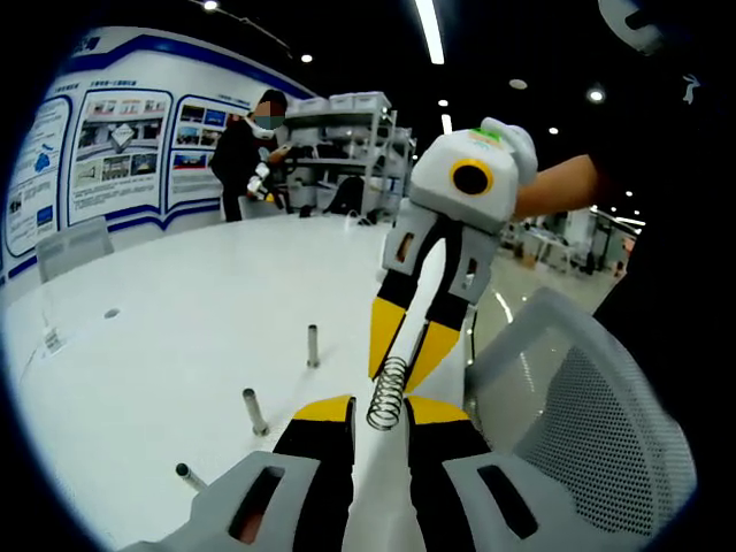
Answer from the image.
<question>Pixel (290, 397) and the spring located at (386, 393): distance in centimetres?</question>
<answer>16.4 cm</answer>
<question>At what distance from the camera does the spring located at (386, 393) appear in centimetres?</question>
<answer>12.8 cm</answer>
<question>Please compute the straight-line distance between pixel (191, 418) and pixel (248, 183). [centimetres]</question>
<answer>144.4 cm</answer>
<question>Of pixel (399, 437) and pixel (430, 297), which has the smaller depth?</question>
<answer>Pixel (399, 437)</answer>
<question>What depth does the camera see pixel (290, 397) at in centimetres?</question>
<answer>23.9 cm</answer>
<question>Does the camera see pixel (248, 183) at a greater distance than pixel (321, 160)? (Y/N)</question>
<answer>N</answer>
